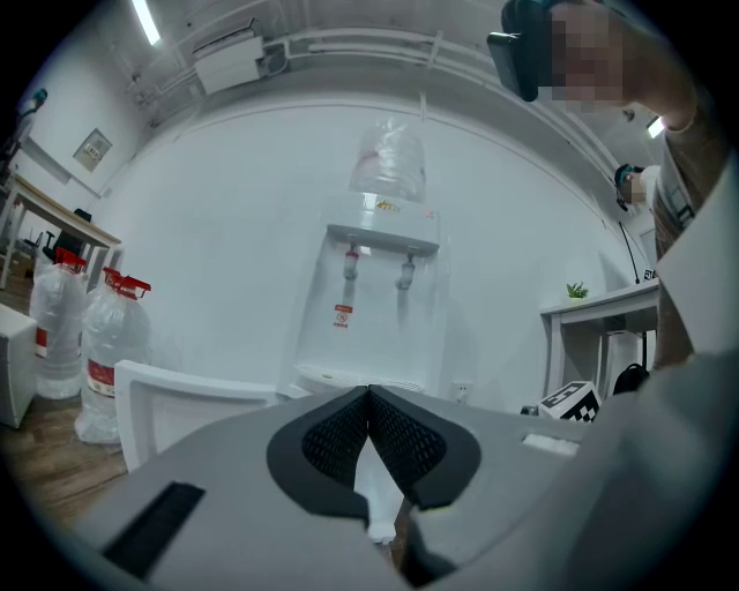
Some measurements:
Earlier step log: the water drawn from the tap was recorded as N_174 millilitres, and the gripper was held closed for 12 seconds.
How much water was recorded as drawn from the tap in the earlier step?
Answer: The water drawn from the tap was recorded as N_174 millilitres.
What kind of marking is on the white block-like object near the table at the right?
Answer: Black and white checkered squares
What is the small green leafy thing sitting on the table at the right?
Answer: Plant
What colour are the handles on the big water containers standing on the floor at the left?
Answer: Red
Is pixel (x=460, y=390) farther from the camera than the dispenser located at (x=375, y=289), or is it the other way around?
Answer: pixel (x=460, y=390)
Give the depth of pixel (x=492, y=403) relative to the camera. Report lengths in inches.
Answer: around 21.7in
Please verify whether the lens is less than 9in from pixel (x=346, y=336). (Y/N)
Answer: N
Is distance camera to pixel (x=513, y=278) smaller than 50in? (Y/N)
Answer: Y
